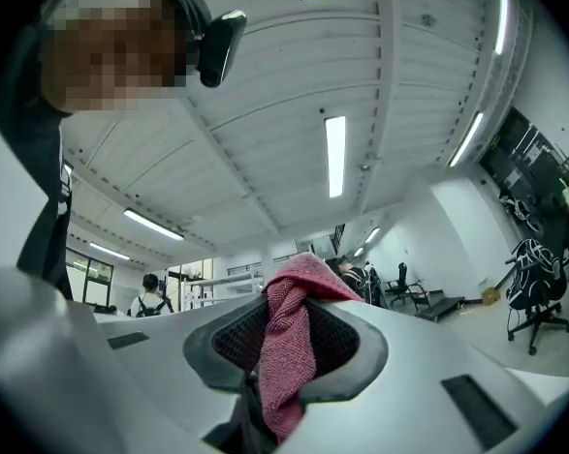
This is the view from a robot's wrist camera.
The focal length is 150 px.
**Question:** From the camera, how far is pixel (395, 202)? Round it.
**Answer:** Roughly 10 ft.

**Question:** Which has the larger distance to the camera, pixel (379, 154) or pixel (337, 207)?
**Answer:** The farther one is pixel (337, 207).

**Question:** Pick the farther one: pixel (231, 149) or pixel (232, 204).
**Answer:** The farther one is pixel (232, 204).

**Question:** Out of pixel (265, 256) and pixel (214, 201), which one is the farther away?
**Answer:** That's pixel (265, 256).

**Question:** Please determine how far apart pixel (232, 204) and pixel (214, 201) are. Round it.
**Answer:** roughly 1 ft

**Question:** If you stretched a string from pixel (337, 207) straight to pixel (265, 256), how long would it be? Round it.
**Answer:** Around 7 ft, point to point.

